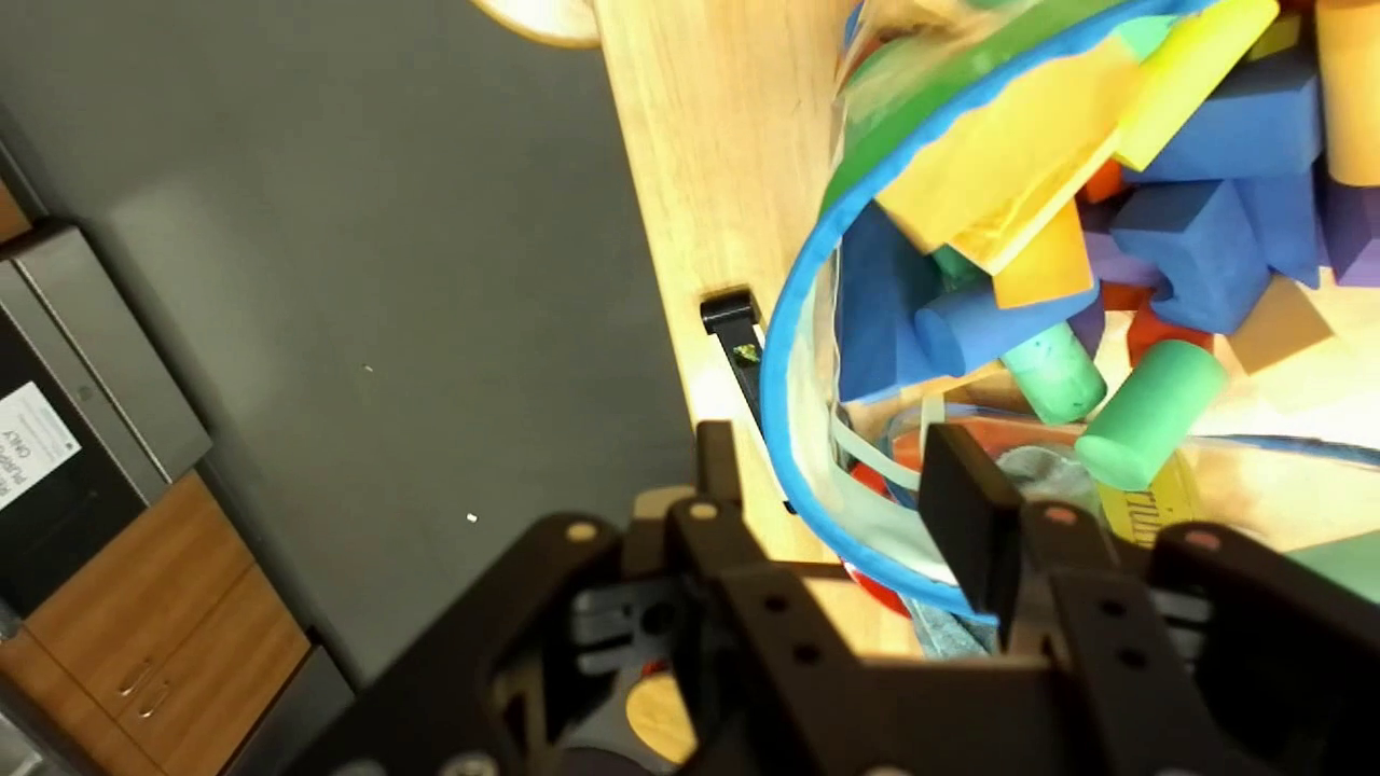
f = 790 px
The longest side of the green cylinder located at column 1137, row 429 is approximately 0.082 metres.
The estimated depth of the green cylinder located at column 1137, row 429 from the camera is 0.388 metres.
The z-distance from the camera to the purple block located at column 1349, row 203 is 0.353 metres.
A straight line from the large blue block located at column 1181, row 227 to the orange block located at column 1047, row 273 would be 0.062 metres long.
